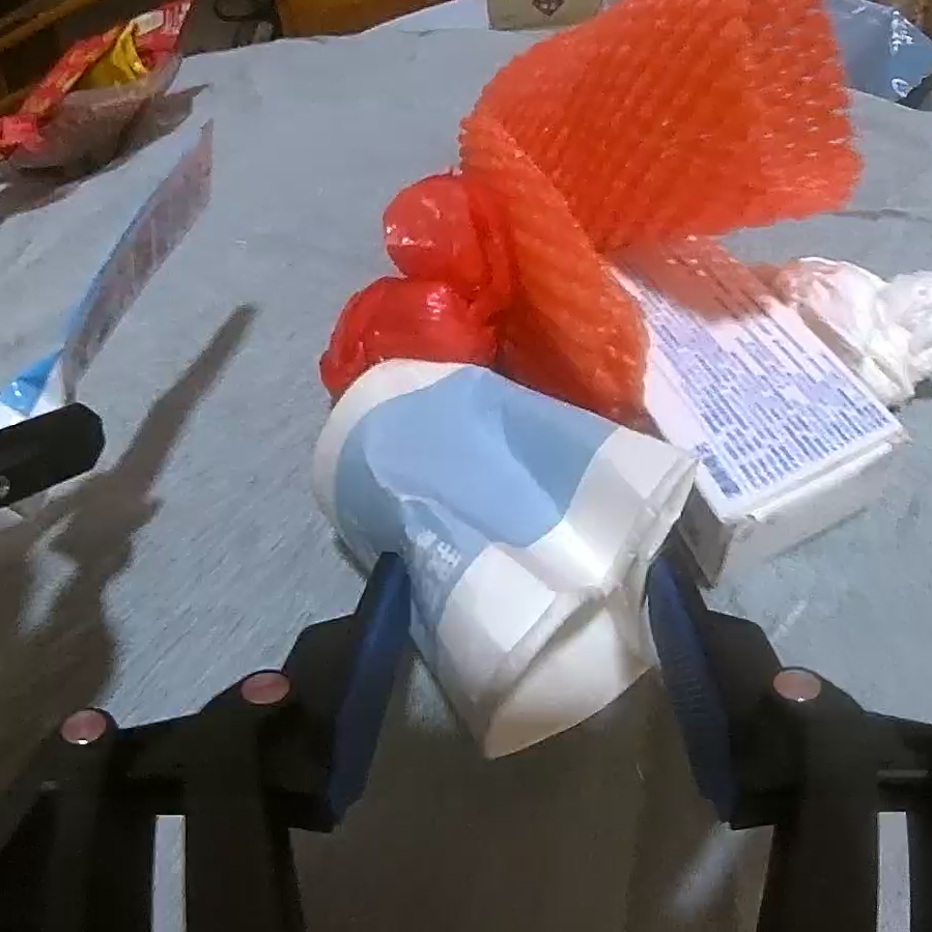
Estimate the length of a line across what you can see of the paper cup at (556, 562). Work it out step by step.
True size ≈ 8.6 cm
Edge pixels: (422, 364), (636, 679)
Size in pixels = √((636 - 422)² + (679 - 364)²) = 381 px
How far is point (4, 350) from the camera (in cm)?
27.1
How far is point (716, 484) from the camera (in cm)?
13.4
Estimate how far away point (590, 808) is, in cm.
11.5
